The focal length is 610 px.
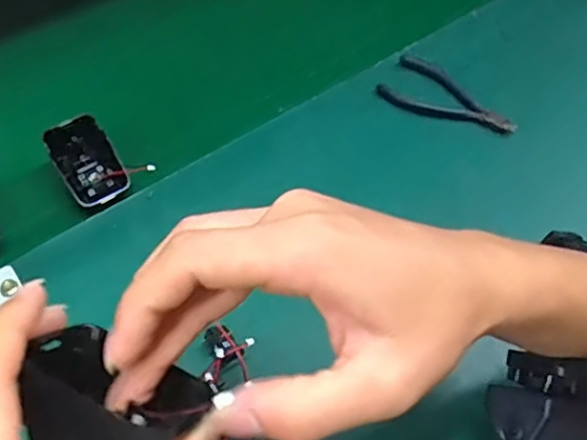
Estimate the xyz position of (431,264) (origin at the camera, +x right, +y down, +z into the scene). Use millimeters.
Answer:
(49, 16, 217)

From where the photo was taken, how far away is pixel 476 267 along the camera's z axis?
0.754 feet

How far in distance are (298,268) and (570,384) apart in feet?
0.577

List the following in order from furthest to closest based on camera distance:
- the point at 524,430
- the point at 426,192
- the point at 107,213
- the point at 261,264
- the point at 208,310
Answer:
the point at 426,192 → the point at 107,213 → the point at 524,430 → the point at 208,310 → the point at 261,264

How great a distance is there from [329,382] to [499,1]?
589 mm

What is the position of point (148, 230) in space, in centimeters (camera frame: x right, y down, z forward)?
(-11.3, 0.8, 46.8)

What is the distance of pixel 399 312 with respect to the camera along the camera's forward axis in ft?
0.670

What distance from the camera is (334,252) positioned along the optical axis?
0.198 m

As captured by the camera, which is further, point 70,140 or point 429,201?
point 429,201

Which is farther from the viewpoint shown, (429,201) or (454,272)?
(429,201)

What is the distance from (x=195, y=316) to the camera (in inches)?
8.45

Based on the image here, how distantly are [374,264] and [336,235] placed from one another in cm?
1.7

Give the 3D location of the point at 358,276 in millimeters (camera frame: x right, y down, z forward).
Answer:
(21, 19, 199)

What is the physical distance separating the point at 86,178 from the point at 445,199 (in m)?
0.338

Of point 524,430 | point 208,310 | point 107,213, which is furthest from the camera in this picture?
point 107,213

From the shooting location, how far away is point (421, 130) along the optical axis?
56.3cm

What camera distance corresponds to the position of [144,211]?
18.40 inches

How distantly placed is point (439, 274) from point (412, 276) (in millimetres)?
15

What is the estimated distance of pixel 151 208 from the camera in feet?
1.533

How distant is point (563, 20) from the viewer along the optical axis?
2.303ft

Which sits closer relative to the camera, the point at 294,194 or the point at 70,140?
the point at 294,194

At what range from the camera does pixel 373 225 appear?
215mm

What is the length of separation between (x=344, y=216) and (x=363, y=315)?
1.34 inches
